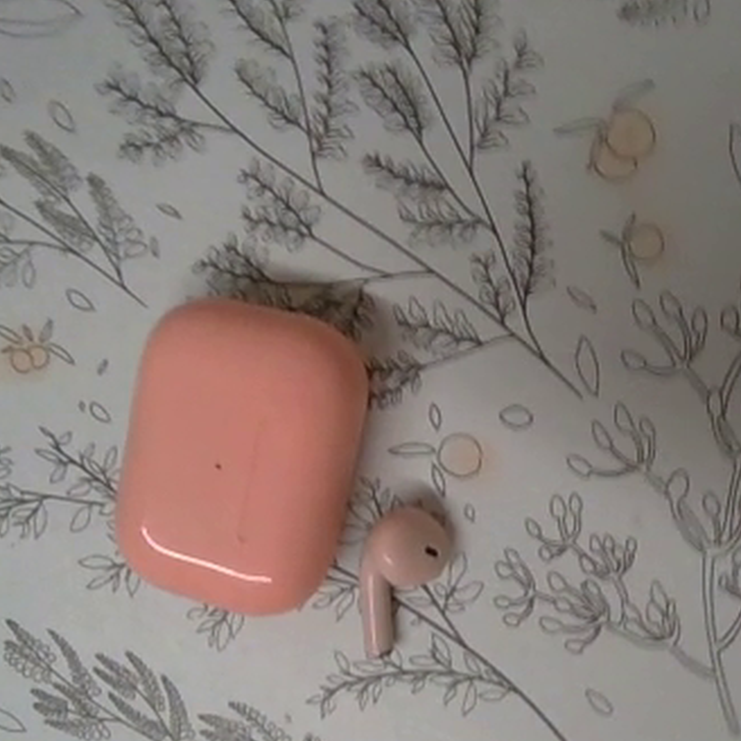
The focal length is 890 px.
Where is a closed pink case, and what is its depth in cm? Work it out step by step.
Location: (240, 452)
Edges: (211, 603), (270, 309)
Size in pixels = sqrt((270 - 211)**2 + (603 - 309)**2) = 300 px
True size ~ 5.7 cm
Depth = focal length * true size / size in pixels = 890 * 5.7 / 300 = 16.9 cm
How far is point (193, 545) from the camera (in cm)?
16.7
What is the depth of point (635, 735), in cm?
18.4
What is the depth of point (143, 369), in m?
0.167
